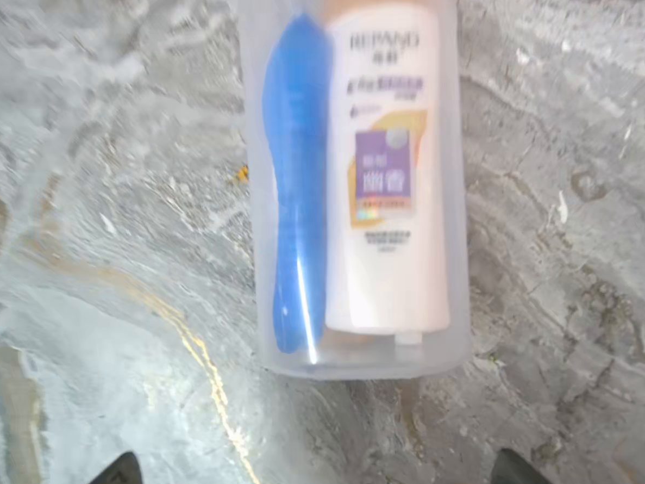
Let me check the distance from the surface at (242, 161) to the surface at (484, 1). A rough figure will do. Approximately 14 centimeters.
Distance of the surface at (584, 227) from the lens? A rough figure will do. Approximately 16 centimeters.
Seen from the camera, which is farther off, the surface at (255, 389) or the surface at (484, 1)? The surface at (484, 1).
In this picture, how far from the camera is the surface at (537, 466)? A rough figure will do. Approximately 14 centimeters.
